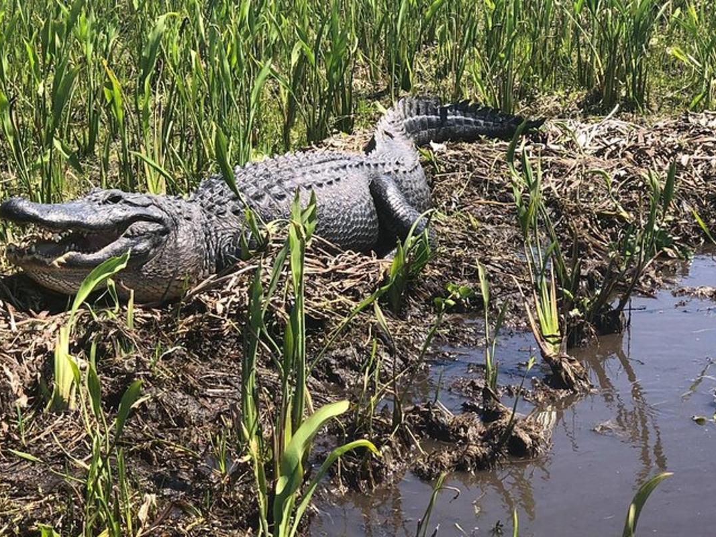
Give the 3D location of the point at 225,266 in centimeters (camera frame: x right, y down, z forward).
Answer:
(-60, -1, 508)

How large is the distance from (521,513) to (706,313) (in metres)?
2.00

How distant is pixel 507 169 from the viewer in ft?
21.1

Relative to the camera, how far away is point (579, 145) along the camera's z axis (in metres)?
6.56

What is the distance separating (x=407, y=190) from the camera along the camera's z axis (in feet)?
19.8

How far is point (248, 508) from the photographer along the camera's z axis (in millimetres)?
3216

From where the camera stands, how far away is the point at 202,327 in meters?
4.37

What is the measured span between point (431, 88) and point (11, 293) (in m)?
4.06

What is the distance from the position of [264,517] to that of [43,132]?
3.42m

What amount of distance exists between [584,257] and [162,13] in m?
3.11

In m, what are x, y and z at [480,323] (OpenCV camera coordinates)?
(0.53, 0.24, 4.87)

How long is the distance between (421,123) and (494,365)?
9.16ft

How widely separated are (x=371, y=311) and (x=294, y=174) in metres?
1.18

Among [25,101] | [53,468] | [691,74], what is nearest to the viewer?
[53,468]

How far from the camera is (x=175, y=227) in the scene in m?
4.91

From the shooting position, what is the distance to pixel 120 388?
3.93 meters

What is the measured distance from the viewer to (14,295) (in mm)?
4552

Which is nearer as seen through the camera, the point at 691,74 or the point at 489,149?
the point at 489,149

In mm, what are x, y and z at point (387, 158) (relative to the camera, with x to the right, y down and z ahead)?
(162, -605, 6162)

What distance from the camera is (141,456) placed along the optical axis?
3561 millimetres

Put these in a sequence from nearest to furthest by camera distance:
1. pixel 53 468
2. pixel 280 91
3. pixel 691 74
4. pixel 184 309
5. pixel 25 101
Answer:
pixel 53 468 < pixel 184 309 < pixel 25 101 < pixel 280 91 < pixel 691 74

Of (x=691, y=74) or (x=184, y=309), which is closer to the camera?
(x=184, y=309)
